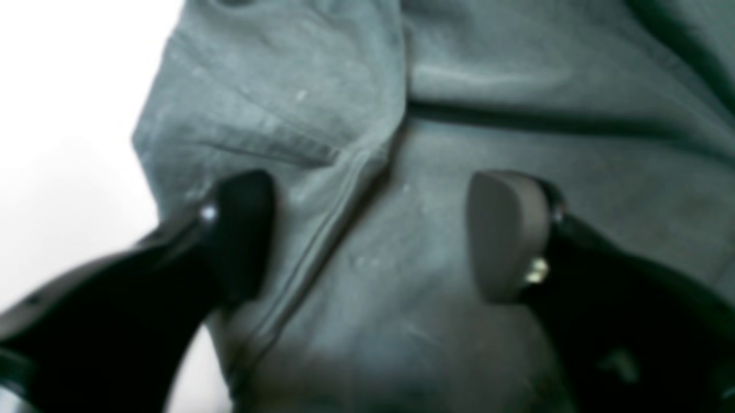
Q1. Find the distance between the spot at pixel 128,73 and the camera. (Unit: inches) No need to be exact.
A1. 5

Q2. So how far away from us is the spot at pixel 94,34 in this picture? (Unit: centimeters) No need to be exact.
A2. 12

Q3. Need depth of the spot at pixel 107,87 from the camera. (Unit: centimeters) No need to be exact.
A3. 12

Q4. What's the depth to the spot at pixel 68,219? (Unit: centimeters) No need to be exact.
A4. 12

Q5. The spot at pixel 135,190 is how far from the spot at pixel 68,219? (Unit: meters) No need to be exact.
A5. 0.03

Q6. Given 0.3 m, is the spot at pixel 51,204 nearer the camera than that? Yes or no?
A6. yes

